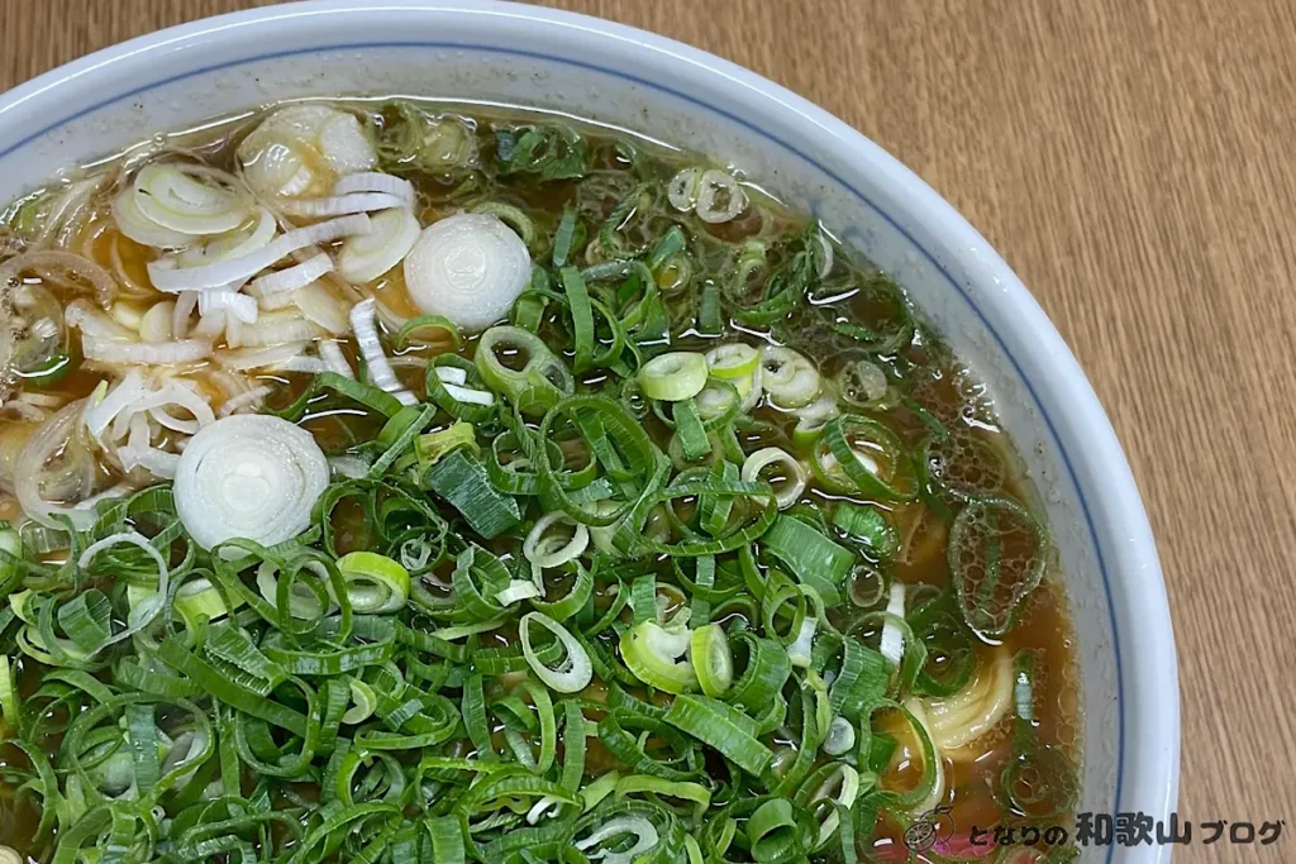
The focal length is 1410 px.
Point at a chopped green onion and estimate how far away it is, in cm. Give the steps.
Pixel: (720, 731)
Opposite edges: (673, 701), (768, 762)
Apparent span = √((768 − 673)² + (762 − 701)²) = 113 px
Actual span ≈ 1.5 cm
Depth = focal length × actual span ÷ apparent span = 1410 × 1.5 ÷ 113 = 18.7 cm
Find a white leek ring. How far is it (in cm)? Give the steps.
Pixel: (249, 481)
Opposite edges: (175, 501), (325, 459)
Apparent span = √((325 − 175)² + (501 − 459)²) = 156 px
Actual span ≈ 2.2 cm
Depth = focal length × actual span ÷ apparent span = 1410 × 2.2 ÷ 156 = 19.9 cm
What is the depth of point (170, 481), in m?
0.20
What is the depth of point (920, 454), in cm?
20.9
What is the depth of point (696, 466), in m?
0.20
